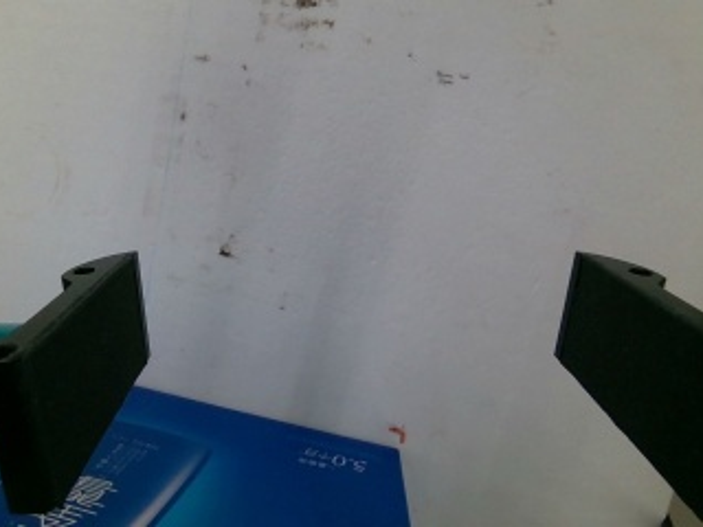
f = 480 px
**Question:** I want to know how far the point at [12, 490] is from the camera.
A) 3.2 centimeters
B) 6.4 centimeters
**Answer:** B) 6.4 centimeters

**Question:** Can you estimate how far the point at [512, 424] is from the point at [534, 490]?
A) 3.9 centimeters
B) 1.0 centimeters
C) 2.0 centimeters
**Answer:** A) 3.9 centimeters

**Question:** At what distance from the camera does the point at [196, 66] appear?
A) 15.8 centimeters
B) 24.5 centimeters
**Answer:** B) 24.5 centimeters

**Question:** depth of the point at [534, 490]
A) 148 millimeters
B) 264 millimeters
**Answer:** B) 264 millimeters

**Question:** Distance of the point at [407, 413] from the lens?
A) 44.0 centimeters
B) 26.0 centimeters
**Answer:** B) 26.0 centimeters

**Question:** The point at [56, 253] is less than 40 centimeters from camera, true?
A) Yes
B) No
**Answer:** A) Yes

